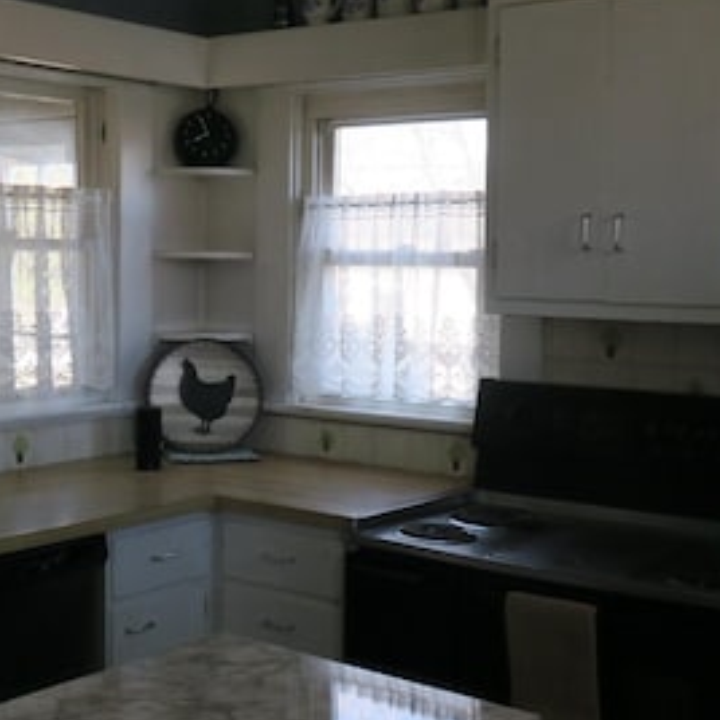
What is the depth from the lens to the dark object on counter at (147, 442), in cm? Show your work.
Edge pixels: (148, 404), (149, 471)
Actual size parallel to the image plane: about 19.3 cm
Size in the image = sqrt((149 - 148)^2 + (471 - 404)^2) = 67 px
Focal length: about 1300 px
Distance = focal length * actual size / size in the image = 1300 * 19.3 / 67 = 374.5 cm
